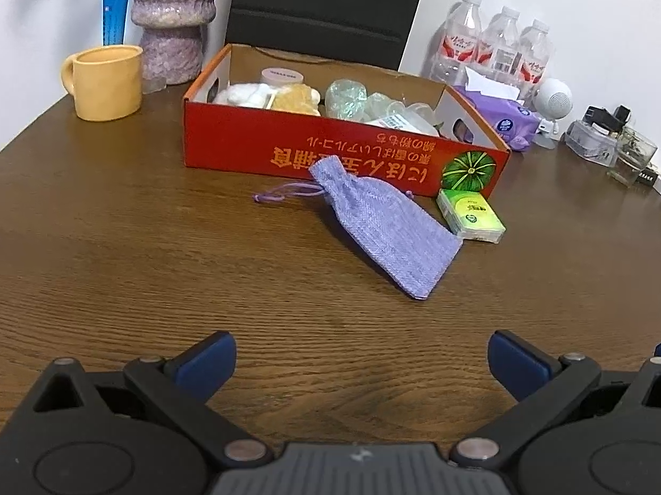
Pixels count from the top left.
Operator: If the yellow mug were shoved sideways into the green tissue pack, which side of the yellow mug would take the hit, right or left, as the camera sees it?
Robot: right
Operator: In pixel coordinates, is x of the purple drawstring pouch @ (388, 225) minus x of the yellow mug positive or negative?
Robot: positive
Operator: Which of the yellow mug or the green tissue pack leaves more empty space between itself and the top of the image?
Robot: the green tissue pack
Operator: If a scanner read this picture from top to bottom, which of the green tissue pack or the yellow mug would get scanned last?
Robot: the green tissue pack
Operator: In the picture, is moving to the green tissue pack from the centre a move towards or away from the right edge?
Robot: towards
